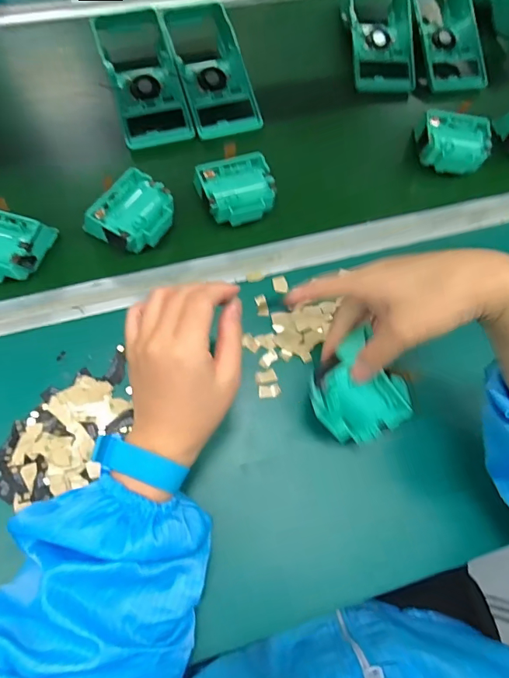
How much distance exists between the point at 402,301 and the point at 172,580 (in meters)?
0.250

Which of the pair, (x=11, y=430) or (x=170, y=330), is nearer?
(x=170, y=330)

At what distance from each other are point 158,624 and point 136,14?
0.633 metres

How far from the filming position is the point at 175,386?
0.980ft

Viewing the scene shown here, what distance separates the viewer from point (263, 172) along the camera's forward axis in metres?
0.462

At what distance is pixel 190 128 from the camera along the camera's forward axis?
1.685 ft

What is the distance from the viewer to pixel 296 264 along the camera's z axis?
46.4 cm

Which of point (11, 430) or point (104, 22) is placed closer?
point (11, 430)

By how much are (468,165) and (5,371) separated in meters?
0.532

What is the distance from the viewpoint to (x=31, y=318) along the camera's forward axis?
412 millimetres

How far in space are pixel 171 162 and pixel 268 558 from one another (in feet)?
1.412

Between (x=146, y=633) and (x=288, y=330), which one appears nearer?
(x=146, y=633)

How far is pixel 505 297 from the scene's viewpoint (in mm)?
282

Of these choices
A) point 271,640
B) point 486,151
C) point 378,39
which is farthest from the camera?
point 378,39

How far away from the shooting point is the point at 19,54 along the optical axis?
1.110 metres

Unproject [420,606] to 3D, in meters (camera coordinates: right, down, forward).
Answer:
(0.171, 0.277, 0.460)

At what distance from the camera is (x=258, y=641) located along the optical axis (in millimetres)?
353

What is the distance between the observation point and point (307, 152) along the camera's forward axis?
0.575 m

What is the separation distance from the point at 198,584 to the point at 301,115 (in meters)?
0.548

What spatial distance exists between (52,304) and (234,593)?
1.003ft

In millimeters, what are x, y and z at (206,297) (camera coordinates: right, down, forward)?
(-34, -30, 311)

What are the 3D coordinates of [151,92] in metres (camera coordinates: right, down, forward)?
(-0.123, -0.292, 0.517)

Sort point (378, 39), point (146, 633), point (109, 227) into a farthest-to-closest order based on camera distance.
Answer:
1. point (378, 39)
2. point (109, 227)
3. point (146, 633)
